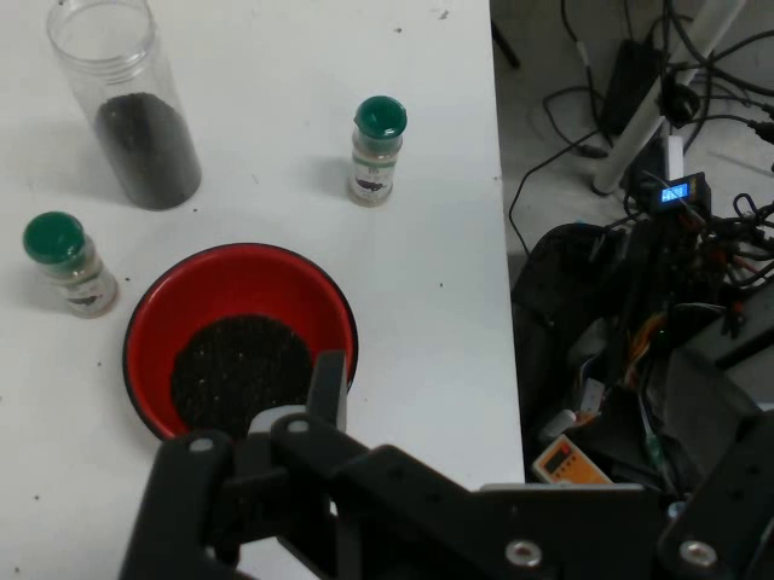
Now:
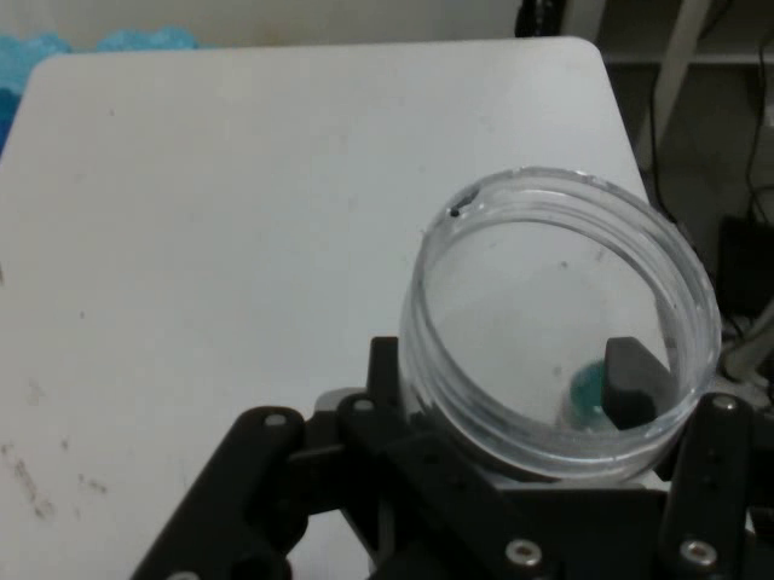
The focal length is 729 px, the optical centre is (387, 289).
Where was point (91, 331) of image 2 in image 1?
out of view
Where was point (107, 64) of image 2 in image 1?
out of view
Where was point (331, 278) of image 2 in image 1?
[183, 20]
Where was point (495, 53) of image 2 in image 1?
out of view
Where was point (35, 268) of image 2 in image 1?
out of view
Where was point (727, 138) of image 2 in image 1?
out of view
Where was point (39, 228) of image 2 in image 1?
out of view
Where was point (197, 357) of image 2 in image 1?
[50, 78]
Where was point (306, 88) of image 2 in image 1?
out of view
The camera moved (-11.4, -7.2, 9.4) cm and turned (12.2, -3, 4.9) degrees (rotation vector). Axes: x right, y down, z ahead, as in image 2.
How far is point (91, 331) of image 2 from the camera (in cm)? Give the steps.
Match in image 1: out of view, so can't triangulate
Estimated depth ≈ 58.7 cm
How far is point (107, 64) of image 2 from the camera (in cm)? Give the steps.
Match in image 1: out of view, so can't triangulate
Estimated depth ≈ 77.1 cm
